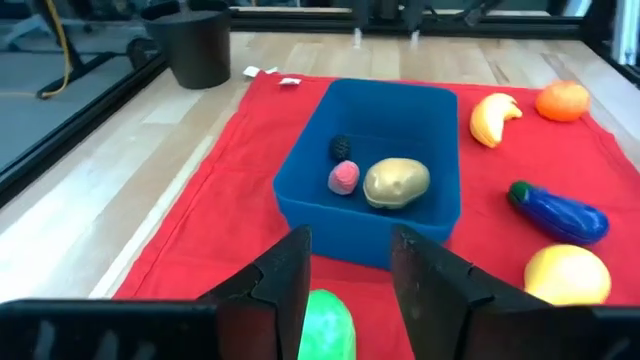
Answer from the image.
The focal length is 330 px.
Once the picture is rotated 180 degrees, which would have the larger top-origin y pixel value, the dark berry or the tupperware?
[A] the dark berry [B] the tupperware
Answer:
A
A laser rangefinder at the camera fires one pulse that strikes both the tupperware and the dark berry. Does the reflection off the tupperware come back later?
[A] yes [B] no
Answer:
B
A horizontal line sweeps down the photo from the top edge. Which of the tupperware or the dark berry does it touch first?
[A] the dark berry [B] the tupperware
Answer:
A
